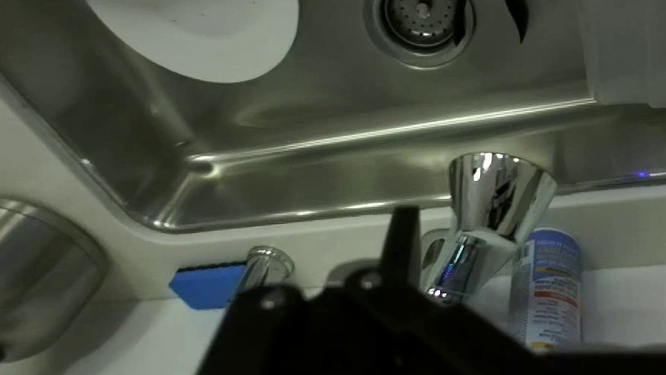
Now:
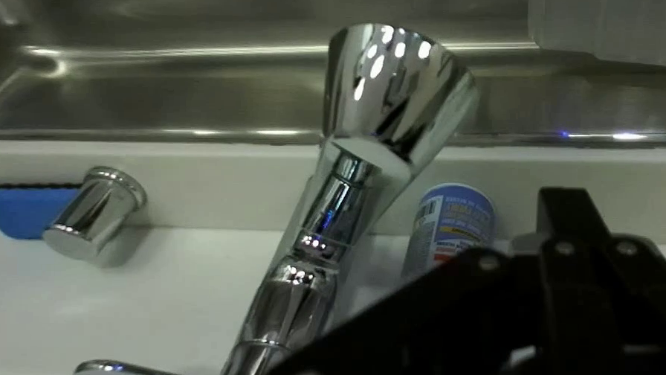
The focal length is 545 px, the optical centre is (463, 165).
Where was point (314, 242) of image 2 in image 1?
[436, 292]
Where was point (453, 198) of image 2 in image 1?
[543, 241]
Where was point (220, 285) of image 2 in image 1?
hidden
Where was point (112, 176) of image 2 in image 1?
[268, 252]
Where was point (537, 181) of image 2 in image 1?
[613, 219]
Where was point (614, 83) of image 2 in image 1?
out of view
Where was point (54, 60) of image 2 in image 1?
[210, 164]
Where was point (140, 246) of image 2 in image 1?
hidden
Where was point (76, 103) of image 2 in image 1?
[234, 196]
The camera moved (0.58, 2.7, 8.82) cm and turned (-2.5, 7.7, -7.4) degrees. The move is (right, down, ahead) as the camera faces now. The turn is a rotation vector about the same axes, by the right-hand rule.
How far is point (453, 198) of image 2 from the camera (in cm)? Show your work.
Same point in image 1: (543, 241)
Lens distortion: small
With the camera's turn undone = (543, 241) rotated by (2.5, -7.7, 7.4) degrees = (460, 221)
Disparity in y = 221 − 198 = 23 px
Pixels from centre = 221 − 165 = 56 px
Depth = (focal length × move down − pixels from centre × move ahead) ÷ disparity = (545 × 2.7 − 56 × 8.82) ÷ 23 = (1471.5 − 493.92) ÷ 23 = 977.58 ÷ 23 = 42.5 cm
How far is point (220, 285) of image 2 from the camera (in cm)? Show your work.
Same point in image 1: hidden, so can't triangulate
Depth ≈ 47.0 cm
